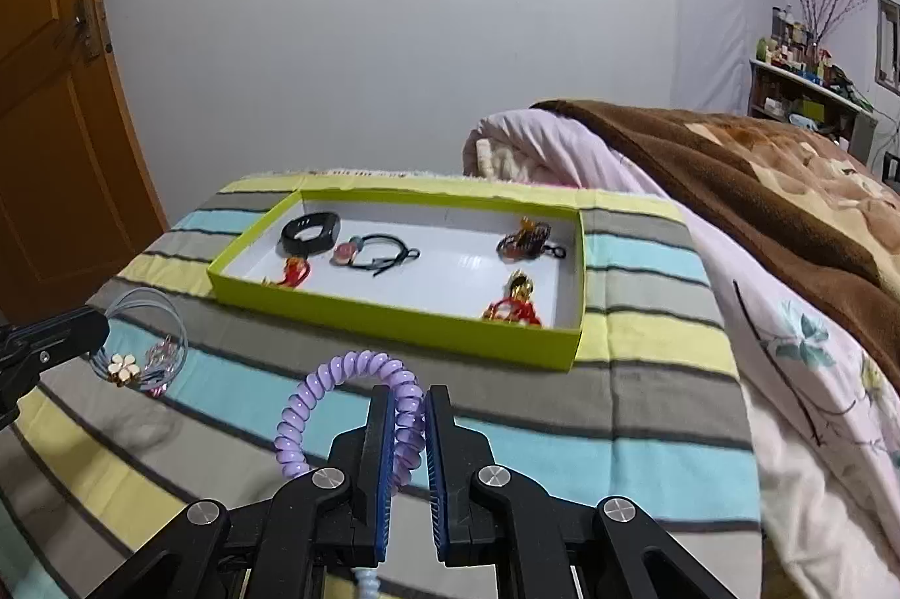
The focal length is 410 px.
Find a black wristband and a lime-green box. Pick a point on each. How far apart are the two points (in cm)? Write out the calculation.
Black wristband: pixel (293, 245), depth ≈ 34.7 cm
Lime-green box: pixel (388, 310), depth ≈ 24.5 cm
Difference across the image ≈ 10.4 cm
Depth difference = 34.7 - 24.5 = 10.2 cm
Distance = √(difference across the image² + depth difference²) = √(10.4² + 10.2²) = 14.6 cm
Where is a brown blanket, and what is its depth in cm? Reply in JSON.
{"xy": [702, 159], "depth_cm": 46.9}
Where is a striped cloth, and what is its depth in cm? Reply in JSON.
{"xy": [95, 465], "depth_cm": 19.6}
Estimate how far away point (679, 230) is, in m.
0.33
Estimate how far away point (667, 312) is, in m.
0.25
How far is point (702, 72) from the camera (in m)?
1.28
